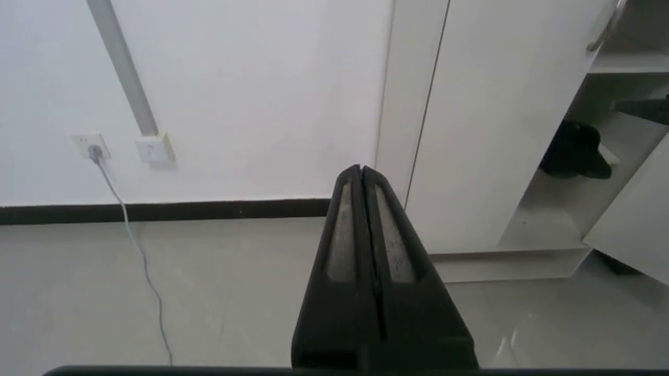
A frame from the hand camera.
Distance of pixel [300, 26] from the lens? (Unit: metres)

Approximately 0.759m

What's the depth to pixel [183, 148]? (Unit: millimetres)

Approximately 924mm

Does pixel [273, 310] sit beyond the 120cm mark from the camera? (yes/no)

No

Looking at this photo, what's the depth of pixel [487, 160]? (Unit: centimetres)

Approximately 67.5cm

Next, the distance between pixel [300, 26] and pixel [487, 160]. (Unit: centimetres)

Approximately 49.9cm

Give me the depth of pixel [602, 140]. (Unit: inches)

Approximately 32.6in

